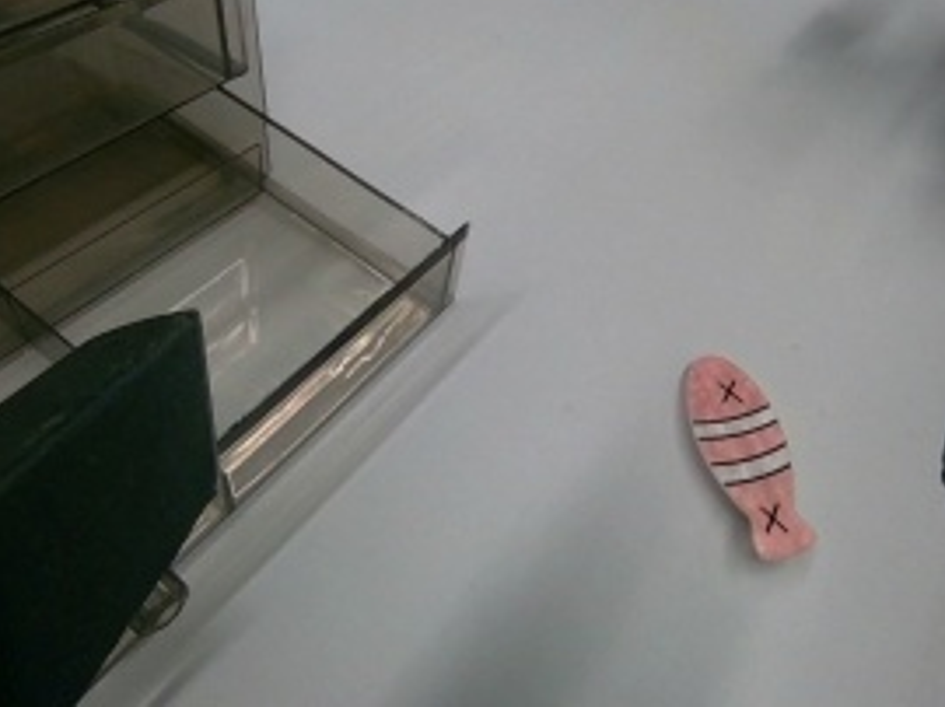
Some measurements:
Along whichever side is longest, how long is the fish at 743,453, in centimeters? 5.4
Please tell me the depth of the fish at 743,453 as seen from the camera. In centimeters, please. 18.4
